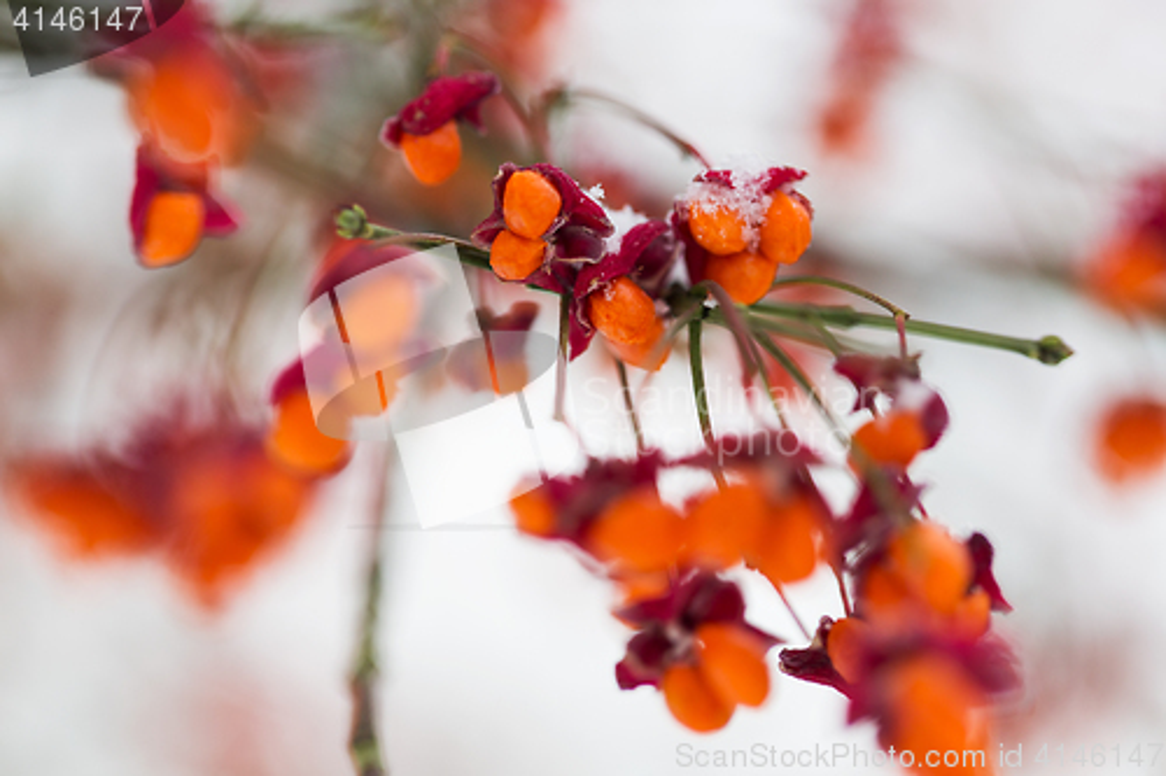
Query: Calculate the distance from the thin twig at (703,397) to the orange seed at (784,229). Use a full sentence.
Result: The segment joining the thin twig at (703,397) and the orange seed at (784,229) has a length of 1.9cm.
Query: what depth is the orange seed at (784,229) at
Use a full sentence.
Result: From the lens, the orange seed at (784,229) is about 10.2cm away.
Query: Distance of the thin twig at (703,397) from the lens? Use a full sentence.
Result: The thin twig at (703,397) appears at a camera distance of 10.4cm.
